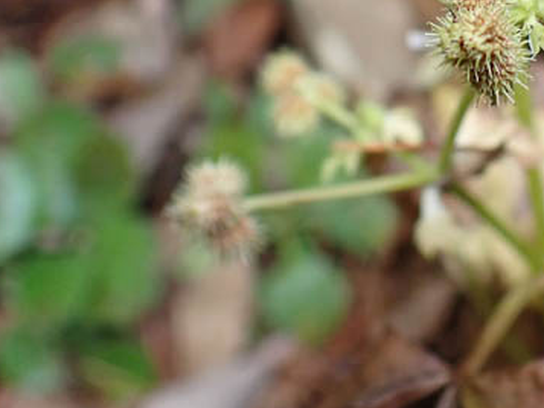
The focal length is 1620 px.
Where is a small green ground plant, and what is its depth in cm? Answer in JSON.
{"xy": [48, 235], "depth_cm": 16.5}
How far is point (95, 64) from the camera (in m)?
0.186
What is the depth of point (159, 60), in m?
0.195
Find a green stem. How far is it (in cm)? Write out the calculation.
Pixel: (340, 191)
Opposite edges: (243, 206), (438, 175)
Apparent size = √((438 - 243)² + (206 - 175)²) = 197 px
Physical size ≈ 1.2 cm
Distance from the camera = focal length · physical size / apparent size = 1620 · 1.2 / 197 = 9.9 cm
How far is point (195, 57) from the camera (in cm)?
19.4
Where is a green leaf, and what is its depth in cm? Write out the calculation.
Pixel: (55, 159)
Opposite edges: (52, 226), (57, 102)
Apparent size = √((57 - 52)² + (226 - 102)²) = 124 px
Physical size ≈ 1.3 cm
Distance from the camera = focal length · physical size / apparent size = 1620 · 1.3 / 124 = 17.0 cm
